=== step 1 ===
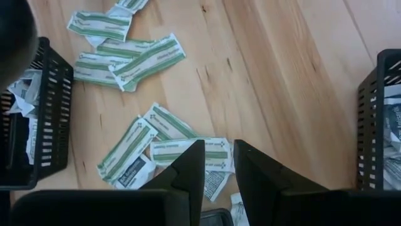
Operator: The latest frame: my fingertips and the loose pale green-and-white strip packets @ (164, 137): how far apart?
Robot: Roughly 11.4 centimeters.
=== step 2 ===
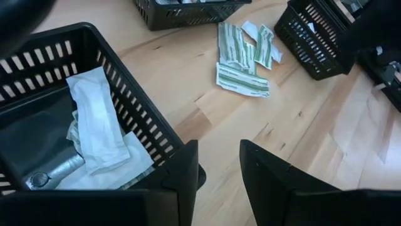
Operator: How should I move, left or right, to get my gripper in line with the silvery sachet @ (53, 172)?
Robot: Left.
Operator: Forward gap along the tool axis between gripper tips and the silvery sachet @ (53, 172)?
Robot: Roughly 3.6 centimeters.
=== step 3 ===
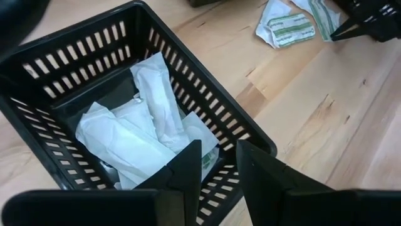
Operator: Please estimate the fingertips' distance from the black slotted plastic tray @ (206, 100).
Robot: Roughly 6.0 centimeters.
